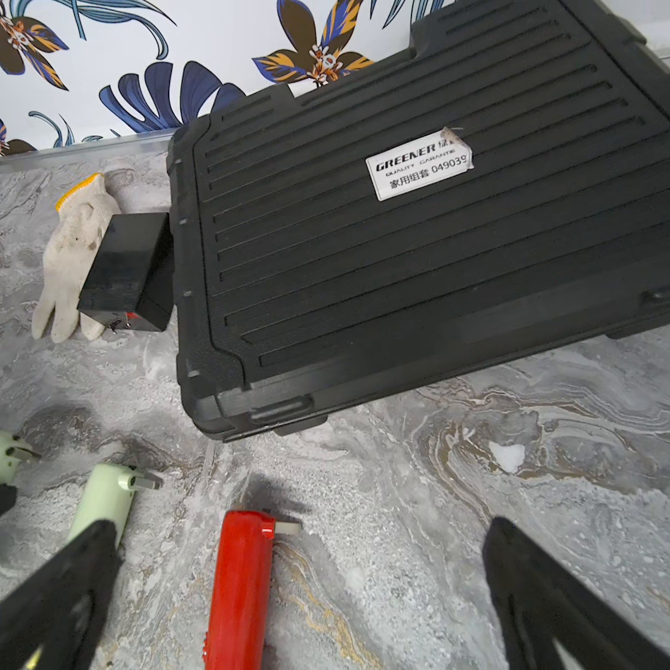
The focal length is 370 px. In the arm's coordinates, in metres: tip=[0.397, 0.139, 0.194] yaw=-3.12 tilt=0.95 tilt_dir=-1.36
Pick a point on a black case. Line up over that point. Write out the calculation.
Black case: pixel (451, 249)
Where the gripper would land: (372, 533)
Error right in the image ≈ 0.067 m
Error up in the image ≈ 0.148 m
Image right, in the arm's axes = (cos(yaw), sin(yaw)) = (cos(-3.12), sin(-3.12)) = (-1.000, -0.022)
Image up, in the arm's axes = (-sin(yaw), cos(yaw)) = (0.022, -1.000)
Move = error right · image right + error up · image up = 0.067 · (-1.000, -0.022) + 0.148 · (0.022, -1.000) = (-0.064, -0.149) m
New position = tip + move = (0.397, 0.139) + (-0.064, -0.149) = (0.333, -0.010) m
Distance to move = √((-0.064)² + (-0.149)²) = 0.162 m
Already lined up (within 0.02 m)? 0.162 ≥ 0.02, so no
